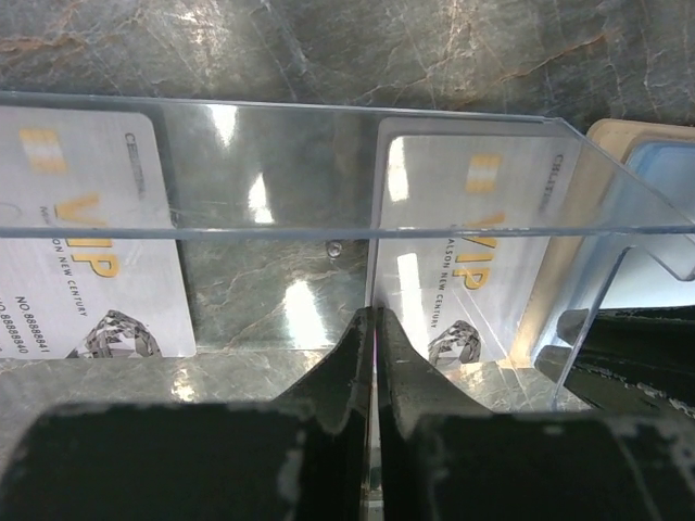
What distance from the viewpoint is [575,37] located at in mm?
119

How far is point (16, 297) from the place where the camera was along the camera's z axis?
0.508ft

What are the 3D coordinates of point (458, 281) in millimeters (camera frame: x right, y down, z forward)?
(39, 7, 161)

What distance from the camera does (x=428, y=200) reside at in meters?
0.14

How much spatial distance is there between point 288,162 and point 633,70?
0.10m

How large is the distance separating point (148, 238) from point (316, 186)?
0.05 m

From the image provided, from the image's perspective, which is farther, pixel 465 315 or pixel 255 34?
pixel 465 315

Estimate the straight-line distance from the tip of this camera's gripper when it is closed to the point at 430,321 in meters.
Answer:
0.03

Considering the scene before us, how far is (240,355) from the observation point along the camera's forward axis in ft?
0.60

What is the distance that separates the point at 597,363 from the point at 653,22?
0.310 ft

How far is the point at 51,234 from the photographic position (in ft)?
0.45

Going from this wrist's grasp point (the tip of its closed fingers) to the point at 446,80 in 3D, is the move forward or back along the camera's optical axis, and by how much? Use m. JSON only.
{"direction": "back", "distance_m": 0.024}

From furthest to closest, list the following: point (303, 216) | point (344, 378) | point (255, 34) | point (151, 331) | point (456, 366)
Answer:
point (456, 366)
point (151, 331)
point (303, 216)
point (255, 34)
point (344, 378)

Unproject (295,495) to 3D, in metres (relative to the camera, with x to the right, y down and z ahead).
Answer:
(-0.003, 0.016, 0.031)

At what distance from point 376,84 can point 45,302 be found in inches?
4.87

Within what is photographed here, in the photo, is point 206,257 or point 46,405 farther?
point 46,405

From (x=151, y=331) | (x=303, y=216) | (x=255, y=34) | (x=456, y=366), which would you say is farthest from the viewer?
(x=456, y=366)

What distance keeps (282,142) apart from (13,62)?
65 mm

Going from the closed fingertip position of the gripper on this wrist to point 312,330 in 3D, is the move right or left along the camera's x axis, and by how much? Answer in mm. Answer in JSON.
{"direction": "left", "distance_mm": 22}

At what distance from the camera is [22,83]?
4.74 inches

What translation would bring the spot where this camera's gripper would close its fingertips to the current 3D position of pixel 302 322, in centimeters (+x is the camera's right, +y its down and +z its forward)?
(-2.5, 0.4, 2.4)

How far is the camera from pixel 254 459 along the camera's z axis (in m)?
0.03

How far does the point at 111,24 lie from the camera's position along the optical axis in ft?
0.37

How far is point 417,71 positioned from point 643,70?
0.06 metres

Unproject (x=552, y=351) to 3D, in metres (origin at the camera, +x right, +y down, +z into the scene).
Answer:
(0.067, 0.030, 0.149)

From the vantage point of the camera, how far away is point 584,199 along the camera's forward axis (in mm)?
141

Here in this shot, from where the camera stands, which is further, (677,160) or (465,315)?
(465,315)
